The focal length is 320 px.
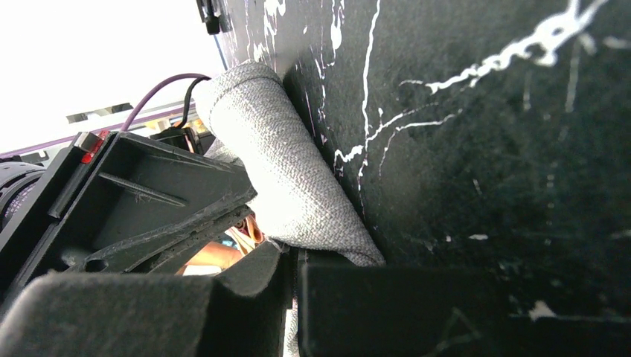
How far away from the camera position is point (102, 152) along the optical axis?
160mm

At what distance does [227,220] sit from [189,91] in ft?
1.026

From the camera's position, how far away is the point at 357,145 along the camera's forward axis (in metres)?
0.087

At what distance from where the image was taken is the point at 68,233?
14.7 cm

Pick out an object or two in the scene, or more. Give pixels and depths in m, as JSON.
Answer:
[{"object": "roll", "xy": [286, 167], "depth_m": 0.107}]

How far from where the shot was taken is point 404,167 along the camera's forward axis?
0.219 ft

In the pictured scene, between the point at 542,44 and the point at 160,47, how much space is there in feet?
2.208

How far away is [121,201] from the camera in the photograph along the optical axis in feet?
0.532

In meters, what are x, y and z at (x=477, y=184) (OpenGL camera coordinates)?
(0.024, 0.000, -0.048)

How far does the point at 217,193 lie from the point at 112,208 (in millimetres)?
60

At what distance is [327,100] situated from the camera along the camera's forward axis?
98mm

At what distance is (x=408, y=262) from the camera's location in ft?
0.259

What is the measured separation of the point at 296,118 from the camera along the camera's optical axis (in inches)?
4.86

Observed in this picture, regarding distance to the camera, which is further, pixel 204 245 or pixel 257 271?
pixel 204 245

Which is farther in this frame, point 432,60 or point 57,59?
point 57,59

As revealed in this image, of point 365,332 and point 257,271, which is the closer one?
point 365,332

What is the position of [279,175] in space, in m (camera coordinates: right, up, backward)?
(-0.012, 0.002, -0.108)

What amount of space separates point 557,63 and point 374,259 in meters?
0.069
